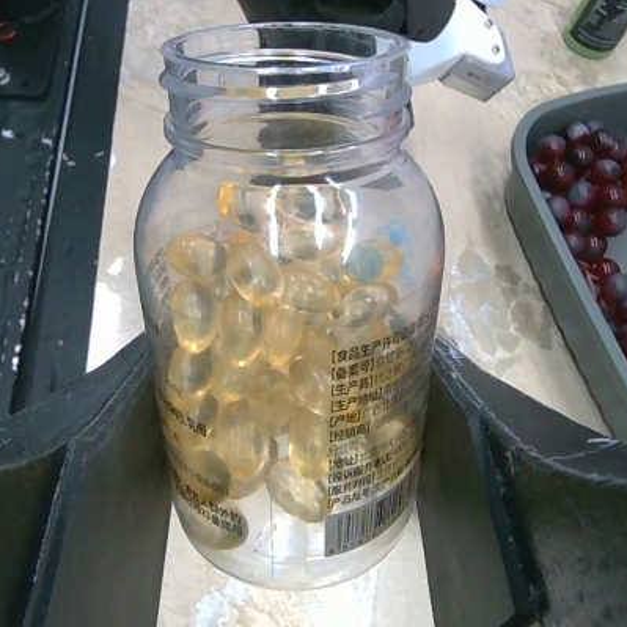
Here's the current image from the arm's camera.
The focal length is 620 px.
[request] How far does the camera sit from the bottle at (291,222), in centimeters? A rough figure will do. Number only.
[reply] 8
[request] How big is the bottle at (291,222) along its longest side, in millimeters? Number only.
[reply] 98
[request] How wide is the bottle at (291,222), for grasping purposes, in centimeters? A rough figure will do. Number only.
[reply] 5
